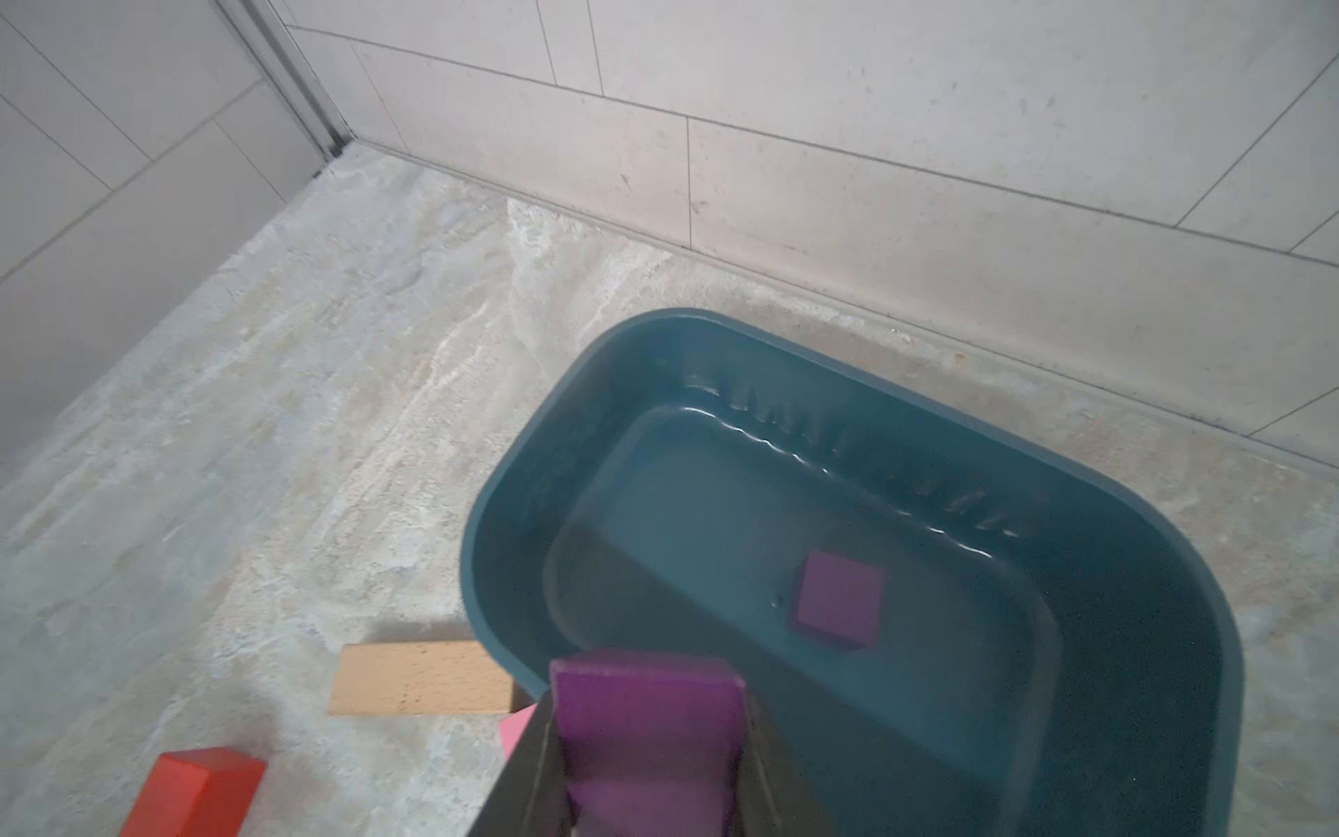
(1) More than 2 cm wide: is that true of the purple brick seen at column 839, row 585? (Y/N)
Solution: Y
